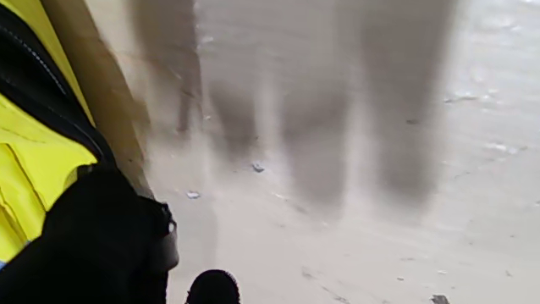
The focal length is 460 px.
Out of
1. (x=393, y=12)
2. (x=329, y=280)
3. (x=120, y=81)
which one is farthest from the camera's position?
(x=329, y=280)

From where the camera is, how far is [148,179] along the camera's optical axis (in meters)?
0.232

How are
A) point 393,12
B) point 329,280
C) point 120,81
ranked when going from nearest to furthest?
point 393,12
point 120,81
point 329,280

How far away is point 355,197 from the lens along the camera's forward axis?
19.4cm

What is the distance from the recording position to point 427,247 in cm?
20.4

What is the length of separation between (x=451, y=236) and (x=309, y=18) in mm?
109

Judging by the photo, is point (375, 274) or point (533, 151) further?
point (375, 274)

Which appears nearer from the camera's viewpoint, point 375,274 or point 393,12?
point 393,12

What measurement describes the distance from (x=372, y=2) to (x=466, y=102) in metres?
0.043

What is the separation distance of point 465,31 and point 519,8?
1.2cm

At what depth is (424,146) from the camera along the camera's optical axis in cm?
16.4

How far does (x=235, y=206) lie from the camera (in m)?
0.225

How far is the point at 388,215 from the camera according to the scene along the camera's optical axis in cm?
19.6

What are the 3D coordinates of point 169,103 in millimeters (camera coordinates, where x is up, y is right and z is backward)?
(19, -41, -185)

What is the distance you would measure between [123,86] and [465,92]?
0.123 meters

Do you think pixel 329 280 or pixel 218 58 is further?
pixel 329 280

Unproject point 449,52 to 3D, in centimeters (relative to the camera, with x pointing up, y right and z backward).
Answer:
(2.7, 4.8, -13.8)

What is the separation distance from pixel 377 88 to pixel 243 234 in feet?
0.396

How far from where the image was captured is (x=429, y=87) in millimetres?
148

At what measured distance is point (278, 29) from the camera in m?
0.147

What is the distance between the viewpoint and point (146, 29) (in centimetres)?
16.1

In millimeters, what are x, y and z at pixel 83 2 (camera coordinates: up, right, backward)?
(52, -65, -160)

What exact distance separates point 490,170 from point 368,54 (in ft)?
0.194
